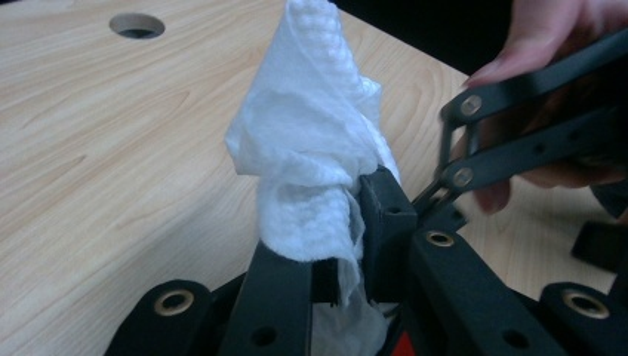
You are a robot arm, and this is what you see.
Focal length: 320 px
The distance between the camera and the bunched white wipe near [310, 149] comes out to 8.4 centimeters.
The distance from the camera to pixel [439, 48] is 49.3 centimeters.
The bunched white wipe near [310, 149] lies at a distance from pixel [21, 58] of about 30.0 centimeters.
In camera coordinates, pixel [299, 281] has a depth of 6.1 centimeters.
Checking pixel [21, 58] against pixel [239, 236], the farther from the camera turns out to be pixel [21, 58].
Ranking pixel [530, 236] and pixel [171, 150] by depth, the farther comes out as pixel [530, 236].
